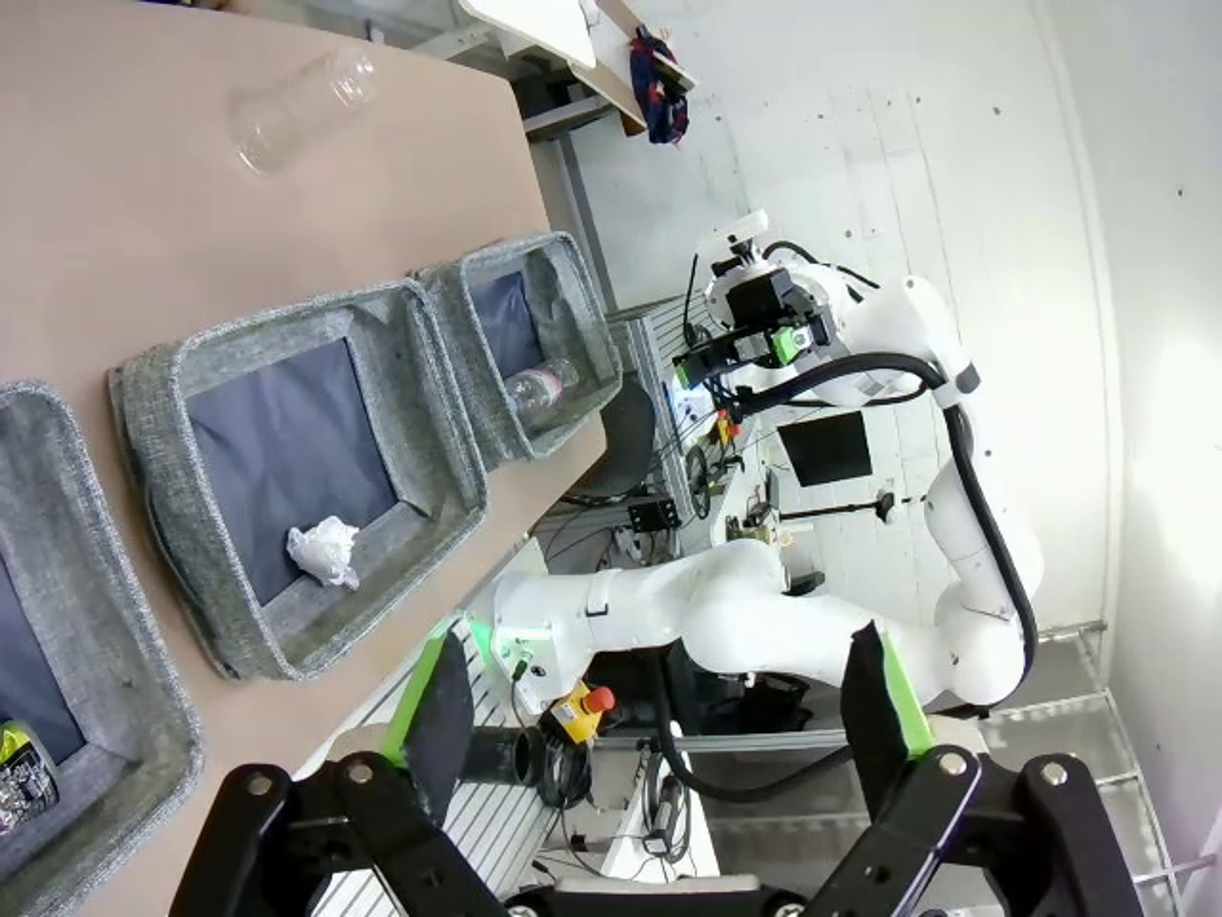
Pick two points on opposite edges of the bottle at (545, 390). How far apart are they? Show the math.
True size ~ 5.3 cm
Endpoints: (534, 367), (554, 408)
Size in pixels = sqrt((554 - 534)**2 + (408 - 367)**2) = 46 px
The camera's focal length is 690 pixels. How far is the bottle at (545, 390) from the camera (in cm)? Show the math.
Depth = focal length * true size / size in pixels = 690 * 5.3 / 46 = 79.5 cm
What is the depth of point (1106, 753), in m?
2.59
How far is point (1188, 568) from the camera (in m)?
2.23
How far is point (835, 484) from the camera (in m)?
3.25
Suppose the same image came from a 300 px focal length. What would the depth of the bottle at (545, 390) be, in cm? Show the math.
Depth = focal length * true size / size in pixels = 300 * 5.3 / 46 = 34.6 cm
